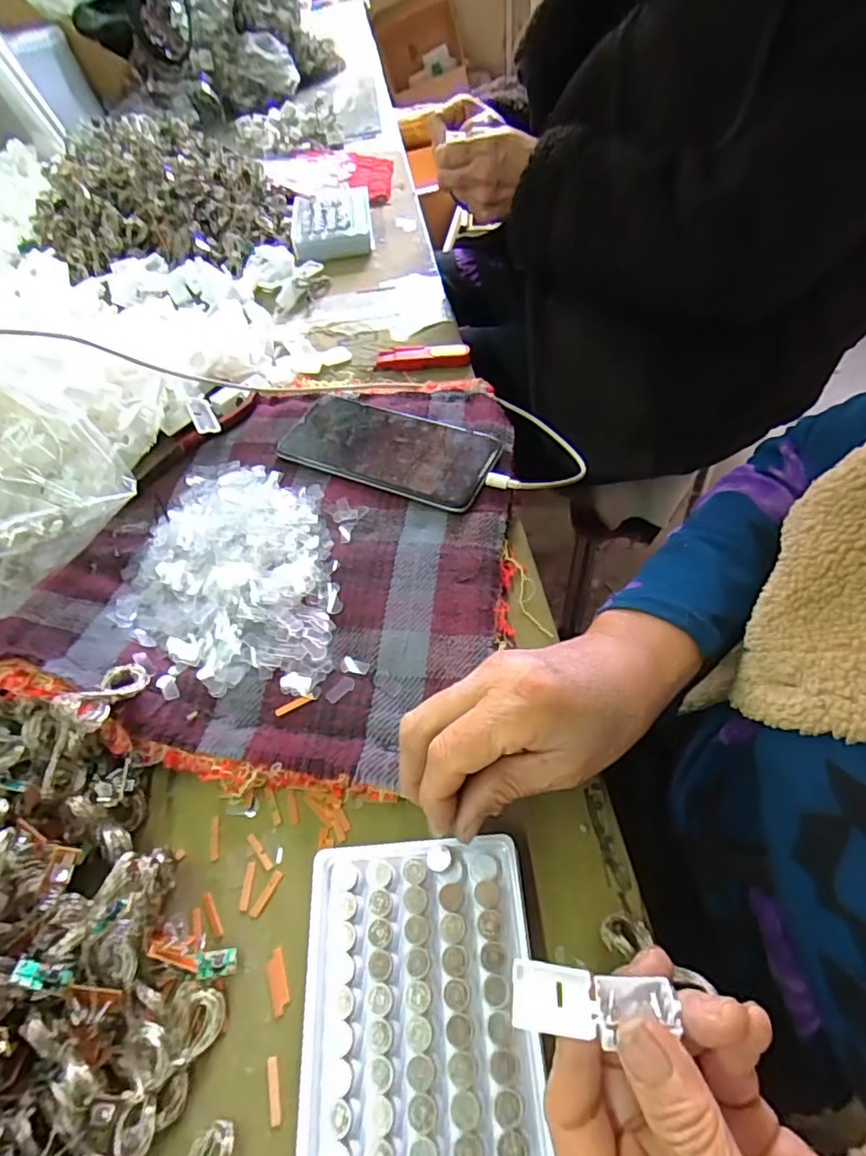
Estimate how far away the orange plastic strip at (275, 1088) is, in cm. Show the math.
Edge pixels: (271, 1056), (276, 1128)
Physical span parallel to the image plane ≈ 3.0 cm
Span in pixels = sqrt((276 - 271)^2 + (1128 - 1056)^2) = 72 px
Focal length ≈ 570 px
Distance from the camera = focal length * physical span / span in pixels = 570 * 3.0 / 72 = 23.8 cm
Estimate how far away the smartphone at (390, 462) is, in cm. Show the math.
Edge pixels: (299, 420), (486, 479)
Physical span parallel to the image plane ≈ 14.8 cm
Span in pixels = sqrt((486 - 299)^2 + (479 - 420)^2) = 196 px
Distance from the camera = focal length * physical span / span in pixels = 570 * 14.8 / 196 = 43.0 cm
